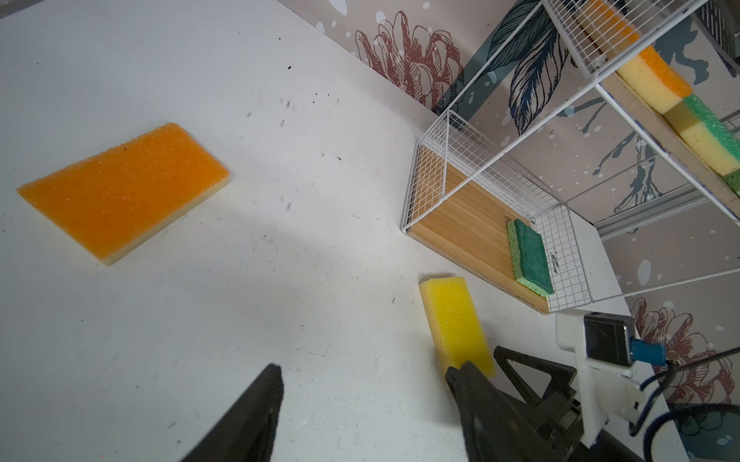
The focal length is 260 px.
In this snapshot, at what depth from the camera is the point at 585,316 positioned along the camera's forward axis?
0.212 m

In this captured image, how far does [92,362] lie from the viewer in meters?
0.172

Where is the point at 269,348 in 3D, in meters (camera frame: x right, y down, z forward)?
(-0.086, 0.100, 0.225)

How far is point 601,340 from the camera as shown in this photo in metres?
0.206

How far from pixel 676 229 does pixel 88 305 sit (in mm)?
1095

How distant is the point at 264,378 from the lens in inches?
3.28

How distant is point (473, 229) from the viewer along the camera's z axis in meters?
0.427

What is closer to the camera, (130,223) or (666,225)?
(130,223)

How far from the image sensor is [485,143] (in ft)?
2.132

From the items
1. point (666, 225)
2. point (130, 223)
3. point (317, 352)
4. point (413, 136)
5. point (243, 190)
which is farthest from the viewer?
point (666, 225)

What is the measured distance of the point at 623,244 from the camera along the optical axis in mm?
750

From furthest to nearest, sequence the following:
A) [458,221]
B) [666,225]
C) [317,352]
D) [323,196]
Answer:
[666,225] → [458,221] → [323,196] → [317,352]

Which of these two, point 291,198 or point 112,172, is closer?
point 112,172

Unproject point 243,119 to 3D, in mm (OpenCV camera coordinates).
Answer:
(-151, -119, 313)

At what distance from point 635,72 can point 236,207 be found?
0.361 meters

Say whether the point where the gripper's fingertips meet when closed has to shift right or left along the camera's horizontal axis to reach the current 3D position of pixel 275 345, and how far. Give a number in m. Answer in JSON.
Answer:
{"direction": "left", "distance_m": 0.081}

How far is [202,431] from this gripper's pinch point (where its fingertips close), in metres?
0.170

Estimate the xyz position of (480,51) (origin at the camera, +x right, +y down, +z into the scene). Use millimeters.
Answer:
(220, -321, 513)

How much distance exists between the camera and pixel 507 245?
46.0 centimetres

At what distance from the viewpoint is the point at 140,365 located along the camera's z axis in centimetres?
18.2

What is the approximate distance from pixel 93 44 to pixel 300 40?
270mm

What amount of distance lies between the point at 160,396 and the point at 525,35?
2.278 ft

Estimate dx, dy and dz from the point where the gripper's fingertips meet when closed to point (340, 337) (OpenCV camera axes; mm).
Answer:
(-27, 54, 166)

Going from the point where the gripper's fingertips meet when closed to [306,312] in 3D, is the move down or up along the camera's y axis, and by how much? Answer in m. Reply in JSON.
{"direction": "down", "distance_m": 0.028}

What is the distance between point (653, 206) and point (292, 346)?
977mm

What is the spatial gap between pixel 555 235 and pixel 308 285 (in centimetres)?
60.3

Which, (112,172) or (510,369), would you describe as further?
(510,369)
